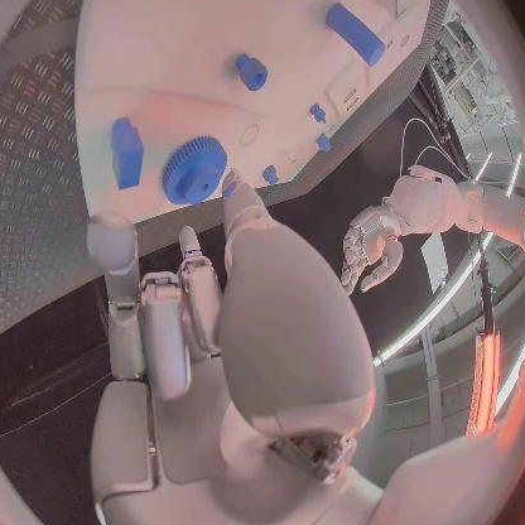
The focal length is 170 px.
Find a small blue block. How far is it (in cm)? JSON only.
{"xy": [126, 153], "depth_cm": 6.1}
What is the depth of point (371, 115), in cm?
31.5
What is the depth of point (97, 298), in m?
0.472
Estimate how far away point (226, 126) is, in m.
0.126
